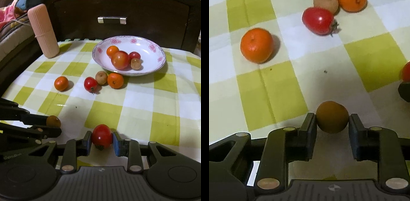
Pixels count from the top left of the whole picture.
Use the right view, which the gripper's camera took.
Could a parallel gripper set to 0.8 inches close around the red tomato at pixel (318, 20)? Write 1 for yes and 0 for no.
0
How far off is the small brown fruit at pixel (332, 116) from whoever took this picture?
approx. 5.8 inches
